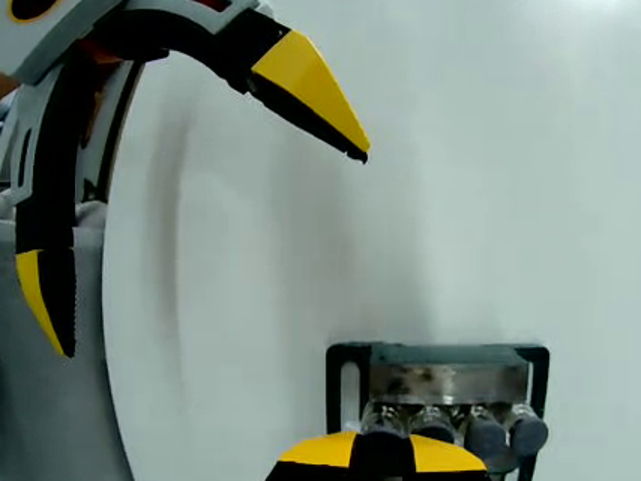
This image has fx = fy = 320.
Estimate the distance between the camera and the vials at (482, 427).
In this image, the depth of the vials at (482, 427) is roughly 4.0 inches.

How far away does the vise at (437, 355) sit from the point where this was shot?
In this image, the depth of the vise at (437, 355) is roughly 5.6 inches.

What's the z-distance of point (364, 75) from the camera?
Measured from the camera, point (364, 75) is 8.5 inches away.

distance camera point (293, 430)
The distance between the lens and point (293, 430) is 7.1 inches.

Is it point (218, 356) or point (463, 332) that's farther from the camera?
As for point (218, 356) and point (463, 332), the farther away is point (218, 356).

Could you tell me how far apart the vise at (437, 355) and point (545, 445) really are?
From the vise at (437, 355) to point (545, 445) it is 4.6 inches.

distance from camera to point (545, 445)?
The range from the camera to point (545, 445) is 5.4 inches.

